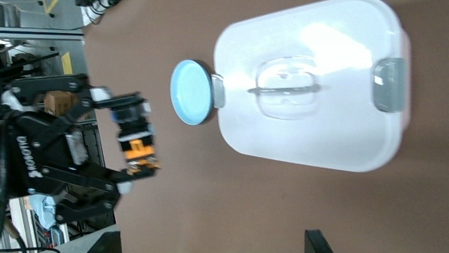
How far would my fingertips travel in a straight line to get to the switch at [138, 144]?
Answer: 199 mm
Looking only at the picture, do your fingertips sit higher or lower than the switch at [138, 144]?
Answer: lower
